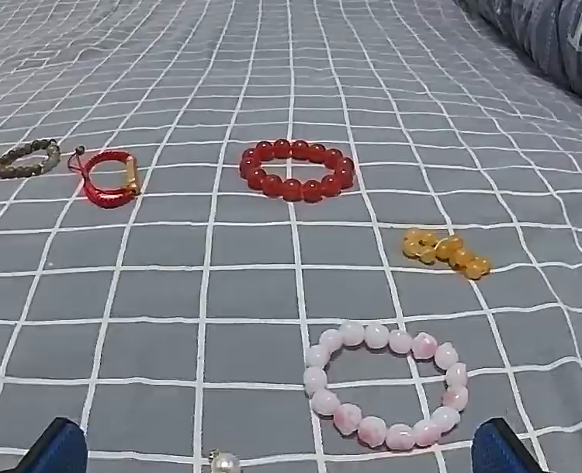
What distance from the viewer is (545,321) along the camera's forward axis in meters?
0.23

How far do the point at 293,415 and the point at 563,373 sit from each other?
0.14 metres

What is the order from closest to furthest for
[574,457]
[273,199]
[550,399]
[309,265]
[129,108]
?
1. [574,457]
2. [550,399]
3. [309,265]
4. [273,199]
5. [129,108]

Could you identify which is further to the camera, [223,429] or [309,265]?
[309,265]

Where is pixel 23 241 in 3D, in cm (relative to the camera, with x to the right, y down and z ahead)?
(-16.8, -0.1, 26.8)

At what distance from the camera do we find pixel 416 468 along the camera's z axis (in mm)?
169

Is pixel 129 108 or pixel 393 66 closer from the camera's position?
pixel 129 108

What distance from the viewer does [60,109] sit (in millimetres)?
447

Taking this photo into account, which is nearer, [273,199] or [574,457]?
[574,457]

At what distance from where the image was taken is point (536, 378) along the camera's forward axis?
0.20 metres

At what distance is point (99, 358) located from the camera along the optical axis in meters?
0.20

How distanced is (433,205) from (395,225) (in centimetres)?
3.8

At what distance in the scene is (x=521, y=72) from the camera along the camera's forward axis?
2.063ft

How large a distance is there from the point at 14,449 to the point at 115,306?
0.297ft

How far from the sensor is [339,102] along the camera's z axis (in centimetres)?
45.5

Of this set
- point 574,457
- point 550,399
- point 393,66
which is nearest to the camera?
point 574,457

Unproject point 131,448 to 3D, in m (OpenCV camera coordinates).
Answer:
(-0.065, 0.084, 0.171)

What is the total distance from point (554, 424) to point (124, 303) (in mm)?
220

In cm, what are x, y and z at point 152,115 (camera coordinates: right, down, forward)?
(-12.7, -11.4, 42.1)

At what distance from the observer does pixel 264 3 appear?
0.81 metres

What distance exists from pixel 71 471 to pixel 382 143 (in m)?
0.34

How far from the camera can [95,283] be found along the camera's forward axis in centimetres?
24.4

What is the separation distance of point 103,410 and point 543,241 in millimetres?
278
